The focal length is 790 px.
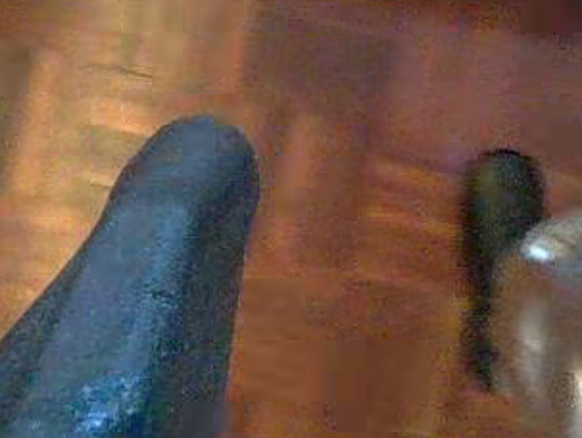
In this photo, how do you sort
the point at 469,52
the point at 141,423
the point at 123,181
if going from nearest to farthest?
the point at 141,423, the point at 123,181, the point at 469,52

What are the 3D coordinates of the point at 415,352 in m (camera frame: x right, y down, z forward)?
(0.108, 0.114, 0.680)

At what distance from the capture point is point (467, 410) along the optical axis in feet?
2.250

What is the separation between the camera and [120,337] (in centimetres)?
6.4

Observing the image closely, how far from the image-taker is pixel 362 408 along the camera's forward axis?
2.262ft

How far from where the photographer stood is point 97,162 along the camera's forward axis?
0.676 meters

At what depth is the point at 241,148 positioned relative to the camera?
9.7 cm

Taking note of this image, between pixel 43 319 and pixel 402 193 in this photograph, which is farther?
pixel 402 193

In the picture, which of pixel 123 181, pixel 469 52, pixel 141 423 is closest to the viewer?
pixel 141 423

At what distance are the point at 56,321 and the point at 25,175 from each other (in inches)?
25.69

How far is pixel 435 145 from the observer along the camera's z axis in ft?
2.148

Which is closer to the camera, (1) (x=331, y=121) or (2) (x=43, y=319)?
(2) (x=43, y=319)

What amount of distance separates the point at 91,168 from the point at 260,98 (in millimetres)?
155

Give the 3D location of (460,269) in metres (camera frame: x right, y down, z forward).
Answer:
(0.146, 0.044, 0.668)

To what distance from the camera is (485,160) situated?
645 mm

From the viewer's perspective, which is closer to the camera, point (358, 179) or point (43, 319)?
point (43, 319)

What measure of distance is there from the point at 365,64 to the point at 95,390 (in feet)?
2.000

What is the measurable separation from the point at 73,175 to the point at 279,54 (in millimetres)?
203

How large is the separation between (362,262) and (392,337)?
0.231 ft

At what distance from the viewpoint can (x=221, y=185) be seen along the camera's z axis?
85 mm

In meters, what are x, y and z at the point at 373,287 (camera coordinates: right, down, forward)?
(0.071, 0.058, 0.673)

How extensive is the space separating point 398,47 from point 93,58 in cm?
26.0

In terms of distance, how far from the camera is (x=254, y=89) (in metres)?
0.657
